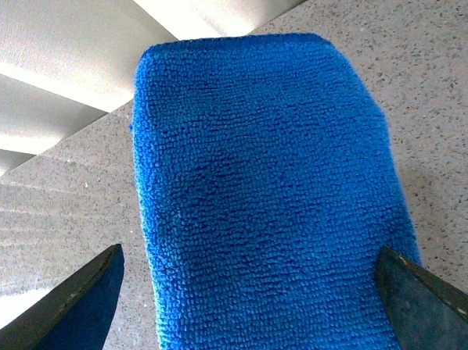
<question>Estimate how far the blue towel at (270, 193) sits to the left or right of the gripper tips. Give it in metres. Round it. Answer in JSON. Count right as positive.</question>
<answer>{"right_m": 0.01}</answer>
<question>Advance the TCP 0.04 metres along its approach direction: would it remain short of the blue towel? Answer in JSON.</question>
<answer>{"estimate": false}</answer>
